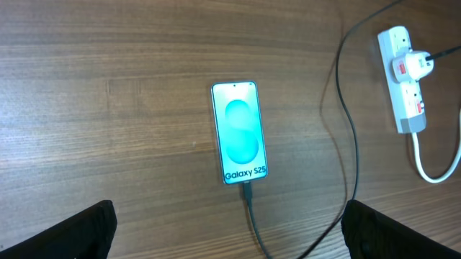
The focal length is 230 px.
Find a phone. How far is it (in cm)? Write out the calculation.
Position in the image: (234, 96)
Edge pixels: (233, 82), (246, 181)
Size in pixels = sqrt((246 - 233)^2 + (181 - 82)^2) = 100 px
Real size: about 14.5 cm
Depth = focal length * real size / size in pixels = 230 * 14.5 / 100 = 33.4 cm
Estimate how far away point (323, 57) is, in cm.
41.1
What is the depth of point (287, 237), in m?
0.37
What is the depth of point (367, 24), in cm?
45.1
